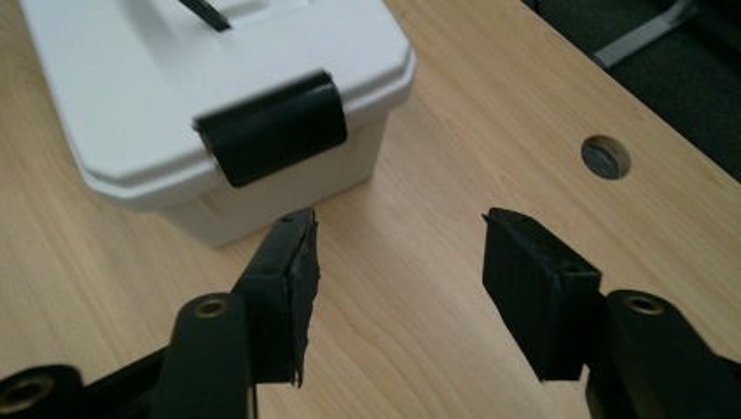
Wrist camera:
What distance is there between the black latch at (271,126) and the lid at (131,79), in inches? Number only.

2.9

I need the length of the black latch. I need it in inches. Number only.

2.6

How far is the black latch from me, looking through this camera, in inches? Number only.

7.2

